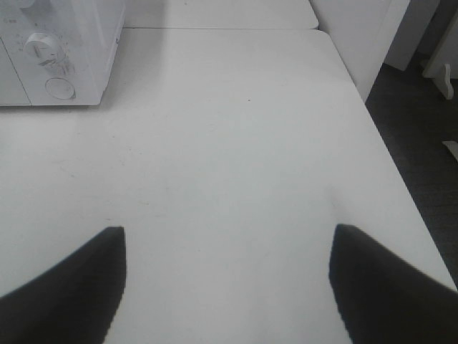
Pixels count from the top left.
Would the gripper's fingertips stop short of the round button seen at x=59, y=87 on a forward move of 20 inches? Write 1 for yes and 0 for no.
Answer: 0
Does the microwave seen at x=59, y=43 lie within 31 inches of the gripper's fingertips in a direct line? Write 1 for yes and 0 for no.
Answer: 1
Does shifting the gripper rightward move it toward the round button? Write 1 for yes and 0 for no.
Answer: 0
